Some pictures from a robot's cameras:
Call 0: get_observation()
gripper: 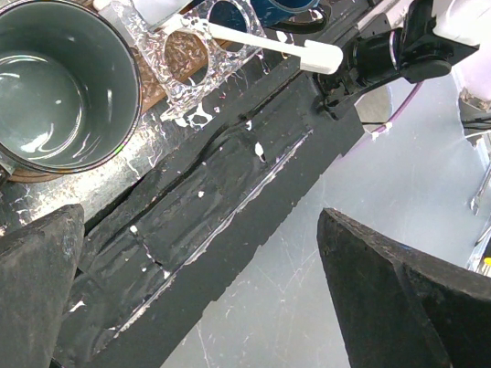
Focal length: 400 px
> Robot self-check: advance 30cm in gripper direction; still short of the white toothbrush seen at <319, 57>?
No.
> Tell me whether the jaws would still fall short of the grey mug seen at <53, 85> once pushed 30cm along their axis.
No.
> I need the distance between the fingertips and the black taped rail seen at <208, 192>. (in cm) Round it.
25cm.
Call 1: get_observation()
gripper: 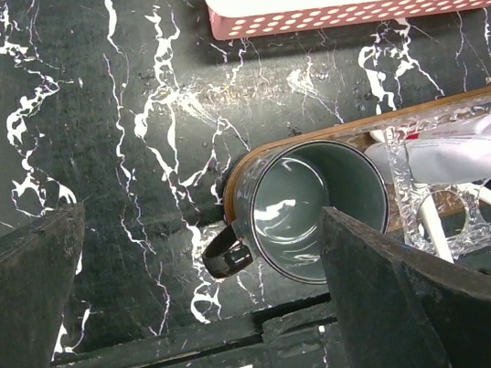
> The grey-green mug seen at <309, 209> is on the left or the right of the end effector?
Right.
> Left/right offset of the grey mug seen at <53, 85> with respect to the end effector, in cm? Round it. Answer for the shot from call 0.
10cm left.
